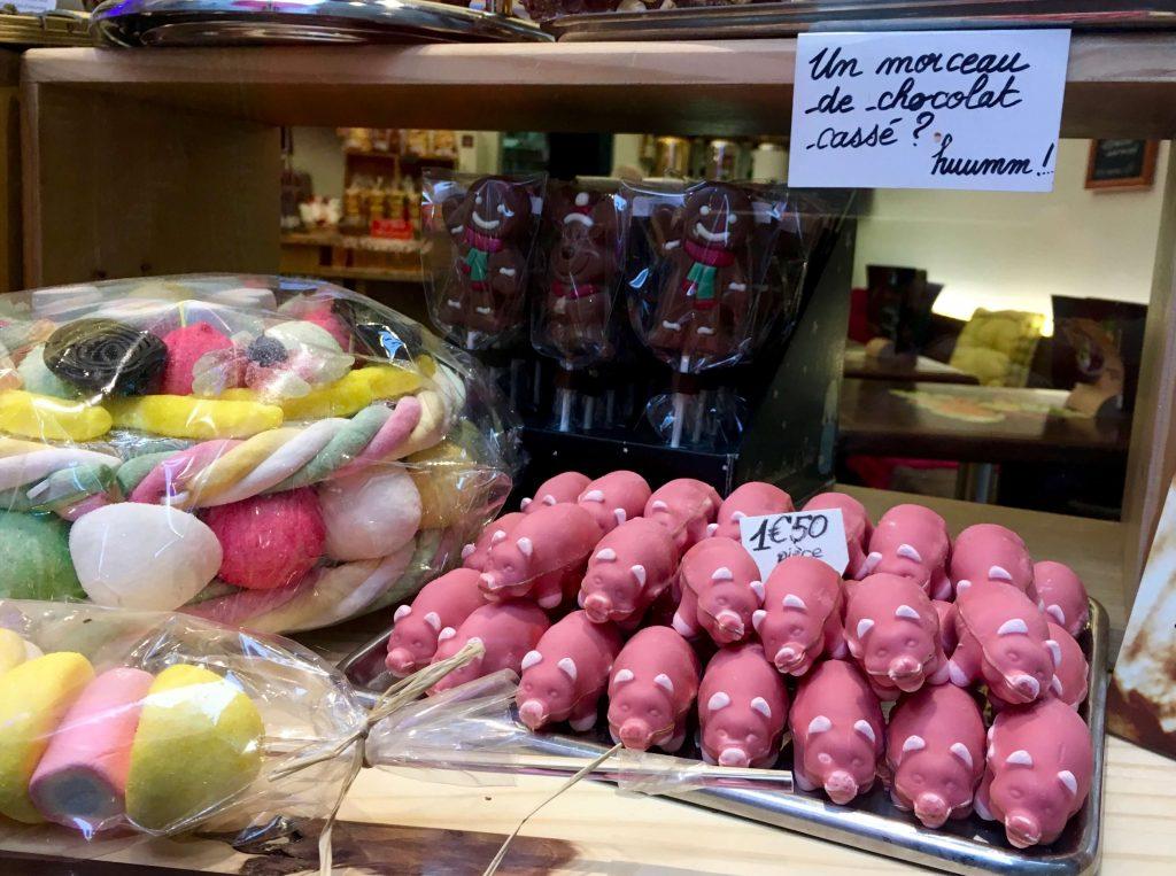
Checking the clear plastic lollipop wrapper seen at (703, 286) against the price tag seen at (929, 108), the one with less depth is the price tag.
To grasp the clear plastic candy bag seen at (478, 253), the gripper must open about 2.7 in.
At its longest, the metal tray with pink pigs seen at (876, 806) measures roughly 13.2 in.
Regardless of how they appear in the image, the bigger of the chocolate bear figure seen at (703, 274) and the price tag seen at (929, 108) is the price tag.
The breadth of the clear plastic lollipop wrapper seen at (703, 286) is about 3.7 in.
